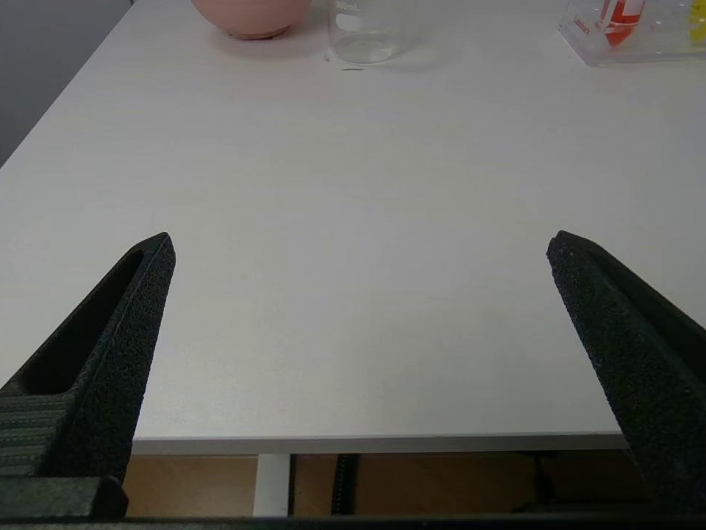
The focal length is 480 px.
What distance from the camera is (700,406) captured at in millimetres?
74

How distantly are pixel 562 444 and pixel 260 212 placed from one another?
21.5cm

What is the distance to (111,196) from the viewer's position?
32.6cm

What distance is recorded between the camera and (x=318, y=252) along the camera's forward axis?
288mm

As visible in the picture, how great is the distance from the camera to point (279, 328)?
25.1 centimetres

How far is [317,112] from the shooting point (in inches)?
15.44

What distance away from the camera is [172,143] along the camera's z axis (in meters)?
0.368

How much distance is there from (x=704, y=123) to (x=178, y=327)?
0.401 meters

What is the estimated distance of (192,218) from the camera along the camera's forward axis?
12.21 inches

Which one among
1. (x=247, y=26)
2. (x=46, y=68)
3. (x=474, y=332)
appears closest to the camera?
(x=474, y=332)

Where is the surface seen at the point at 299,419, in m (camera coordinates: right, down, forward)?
(-0.025, 0.071, 0.218)

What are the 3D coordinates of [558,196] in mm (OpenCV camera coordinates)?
(134, -44, 316)

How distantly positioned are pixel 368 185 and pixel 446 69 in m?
0.176

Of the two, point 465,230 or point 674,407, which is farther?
point 465,230

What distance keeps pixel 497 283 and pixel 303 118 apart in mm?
212

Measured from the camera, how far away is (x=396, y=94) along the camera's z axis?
406mm

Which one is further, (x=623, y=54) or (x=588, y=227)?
(x=623, y=54)

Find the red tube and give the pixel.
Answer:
(619, 16)

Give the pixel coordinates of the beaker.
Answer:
(370, 34)
